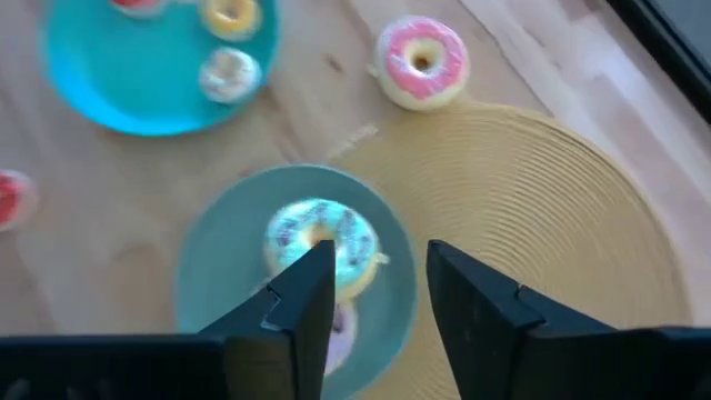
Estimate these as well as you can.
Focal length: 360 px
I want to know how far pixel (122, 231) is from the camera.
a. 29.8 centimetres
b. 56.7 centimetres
a
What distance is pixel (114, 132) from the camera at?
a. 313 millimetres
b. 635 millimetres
a
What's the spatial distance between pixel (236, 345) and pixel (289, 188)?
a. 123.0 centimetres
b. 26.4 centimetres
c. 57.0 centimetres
b
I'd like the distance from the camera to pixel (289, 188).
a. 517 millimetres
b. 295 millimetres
b
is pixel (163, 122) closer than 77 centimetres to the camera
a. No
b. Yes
b
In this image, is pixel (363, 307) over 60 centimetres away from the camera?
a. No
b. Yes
a
